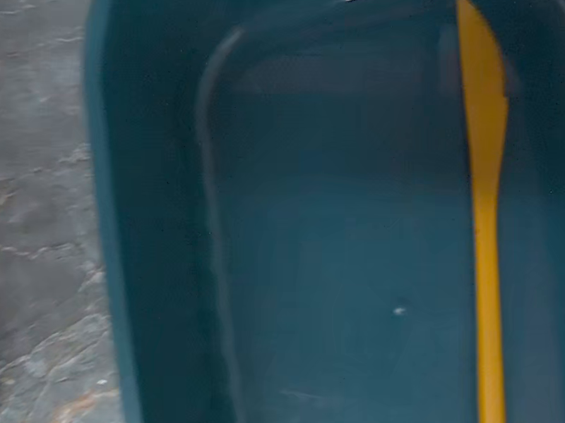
Depth to the surface at (421, 95), please.
1: 0.178 metres
2: 0.259 metres
3: 0.376 metres
1: 0.178 metres
In this picture, how far from the camera is the surface at (3, 413)?
1: 0.195 metres
2: 0.337 metres
1: 0.195 metres
How far into the scene is the surface at (61, 188), counting from the camera?
1: 0.194 metres
2: 0.109 metres
3: 0.346 metres
1: 0.194 metres
Report the depth value at the surface at (120, 304).
1: 0.201 metres
2: 0.122 metres
2: 0.122 metres
Work out how far the surface at (131, 34) is from the camera's viewpoint.
1: 0.134 metres
2: 0.035 metres
3: 0.068 metres
1: 0.134 metres
